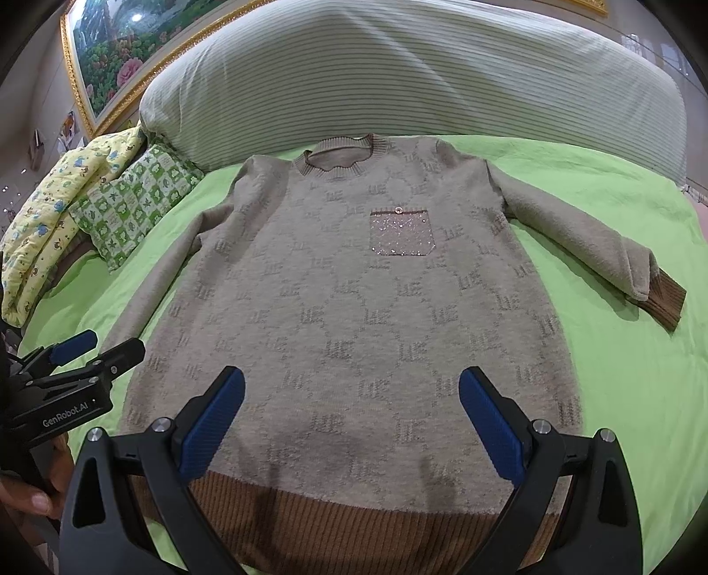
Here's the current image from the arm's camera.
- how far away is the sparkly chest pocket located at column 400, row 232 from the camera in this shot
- It's roughly 31.8 centimetres from the lens.
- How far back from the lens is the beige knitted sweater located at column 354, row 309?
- Roughly 26.5 centimetres.
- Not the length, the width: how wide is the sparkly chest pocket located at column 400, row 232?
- It measures about 7.6 centimetres.
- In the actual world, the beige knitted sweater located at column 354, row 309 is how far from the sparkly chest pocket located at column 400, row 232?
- Around 11.7 centimetres, point to point.
